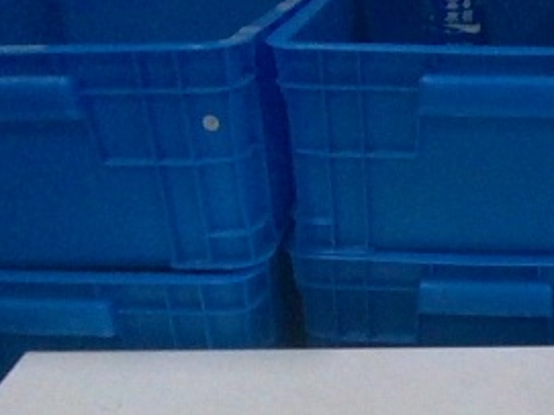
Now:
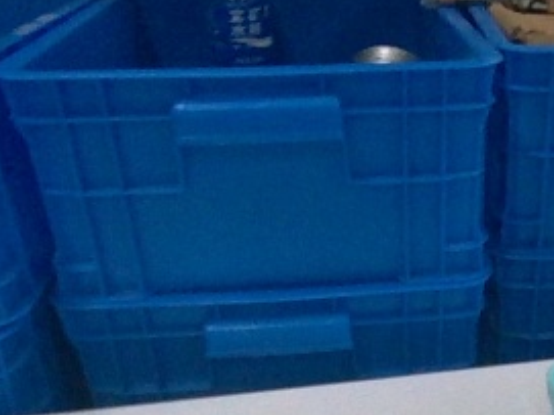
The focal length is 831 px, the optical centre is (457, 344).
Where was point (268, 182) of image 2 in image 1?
[494, 154]
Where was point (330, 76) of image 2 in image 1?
out of view
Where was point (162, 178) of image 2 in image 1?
[400, 144]
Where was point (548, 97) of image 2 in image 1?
out of view
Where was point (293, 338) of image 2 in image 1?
[498, 301]
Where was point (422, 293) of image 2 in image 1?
out of view
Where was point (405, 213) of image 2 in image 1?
out of view
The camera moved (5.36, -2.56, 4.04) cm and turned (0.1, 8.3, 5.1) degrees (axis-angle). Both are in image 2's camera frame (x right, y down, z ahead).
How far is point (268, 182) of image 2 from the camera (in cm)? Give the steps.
In image 1: (494, 154)
Lens distortion: small
With the camera's turn undone = (494, 154) rotated by (-0.1, -8.3, -5.1) degrees = (356, 157)
Shift in x = 356 - 268 = 88 px
Pixels from centre = 356 - 457 = -101 px
Depth = (focal length * move right - pixels from centre * move ahead) / shift = (831 * 5.36 - (-101) * 4.04) / 88 = (4454.16 - (-408.04)) / 88 = 4862.2 / 88 = 55.3 cm
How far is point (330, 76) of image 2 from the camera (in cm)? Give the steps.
In image 1: out of view, so can't triangulate
Depth ≈ 50.9 cm
